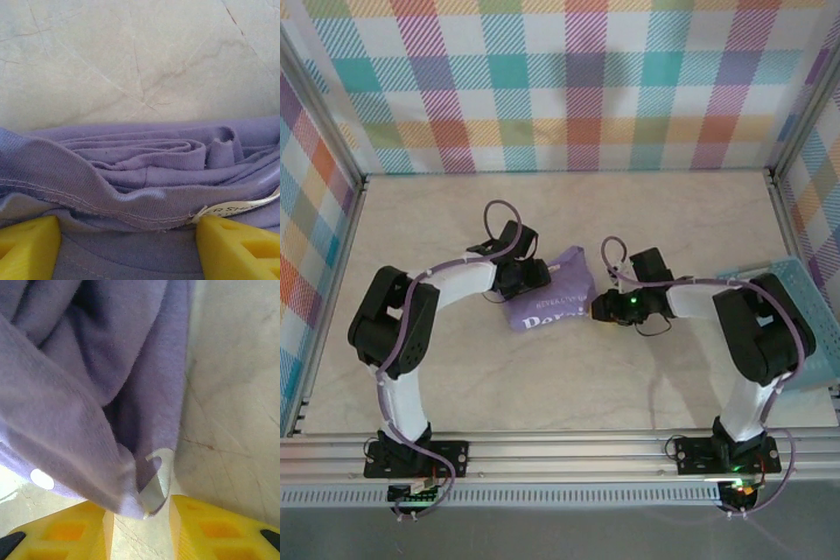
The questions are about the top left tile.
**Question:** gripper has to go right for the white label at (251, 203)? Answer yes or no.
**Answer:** Yes.

